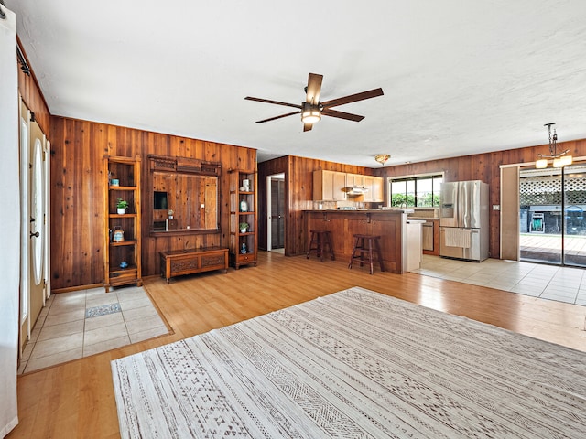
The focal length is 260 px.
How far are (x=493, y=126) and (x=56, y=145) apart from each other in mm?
6612

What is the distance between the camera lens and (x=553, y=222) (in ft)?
17.9

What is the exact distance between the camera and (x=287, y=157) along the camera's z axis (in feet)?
21.4

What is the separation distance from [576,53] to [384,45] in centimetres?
167

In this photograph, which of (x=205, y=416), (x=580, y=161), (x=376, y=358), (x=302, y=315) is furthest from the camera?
(x=580, y=161)

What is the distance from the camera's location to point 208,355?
6.84 ft

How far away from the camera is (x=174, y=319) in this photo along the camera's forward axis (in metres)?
2.80

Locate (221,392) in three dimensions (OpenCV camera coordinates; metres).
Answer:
(-0.46, 1.11, 1.67)

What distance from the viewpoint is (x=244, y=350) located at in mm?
2148

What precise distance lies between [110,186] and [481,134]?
6147 mm

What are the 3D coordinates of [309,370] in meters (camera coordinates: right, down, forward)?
(0.12, 1.10, 1.88)

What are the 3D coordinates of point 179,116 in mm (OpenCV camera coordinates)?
(-1613, -1458, 3689)

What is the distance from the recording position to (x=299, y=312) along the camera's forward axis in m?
2.93

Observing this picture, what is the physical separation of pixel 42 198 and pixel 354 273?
15.2 feet

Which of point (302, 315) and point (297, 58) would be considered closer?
point (297, 58)

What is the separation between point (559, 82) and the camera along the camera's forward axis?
271cm

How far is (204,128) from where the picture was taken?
167 inches

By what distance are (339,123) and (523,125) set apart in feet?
9.58

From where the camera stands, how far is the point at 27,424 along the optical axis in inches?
56.6

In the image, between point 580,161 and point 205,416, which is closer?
point 205,416

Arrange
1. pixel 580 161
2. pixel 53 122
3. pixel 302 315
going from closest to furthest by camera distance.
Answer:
pixel 302 315 < pixel 53 122 < pixel 580 161

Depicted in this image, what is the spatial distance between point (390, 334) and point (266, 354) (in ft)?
3.82

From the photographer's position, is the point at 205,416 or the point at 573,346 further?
the point at 573,346
